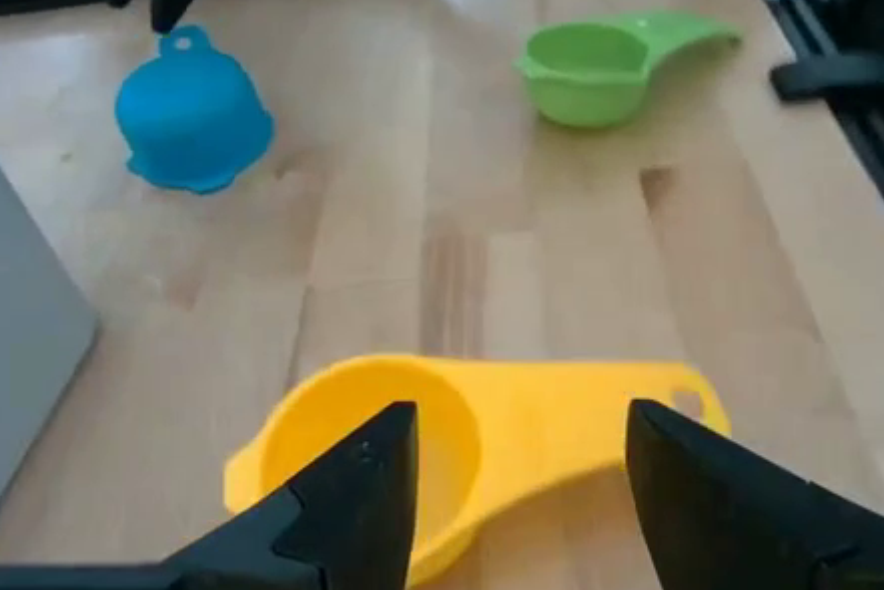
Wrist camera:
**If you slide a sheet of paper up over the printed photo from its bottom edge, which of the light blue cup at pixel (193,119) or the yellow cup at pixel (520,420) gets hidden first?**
the yellow cup

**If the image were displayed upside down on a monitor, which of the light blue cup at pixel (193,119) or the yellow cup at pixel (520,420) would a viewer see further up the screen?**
the yellow cup

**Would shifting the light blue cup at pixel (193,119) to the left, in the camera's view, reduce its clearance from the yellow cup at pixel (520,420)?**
no

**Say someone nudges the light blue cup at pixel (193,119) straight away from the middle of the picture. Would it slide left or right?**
left

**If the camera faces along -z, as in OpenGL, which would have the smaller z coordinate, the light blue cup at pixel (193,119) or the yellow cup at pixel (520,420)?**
the light blue cup

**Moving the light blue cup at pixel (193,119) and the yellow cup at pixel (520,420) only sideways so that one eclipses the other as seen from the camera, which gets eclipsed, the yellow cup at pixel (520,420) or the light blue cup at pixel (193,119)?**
the light blue cup

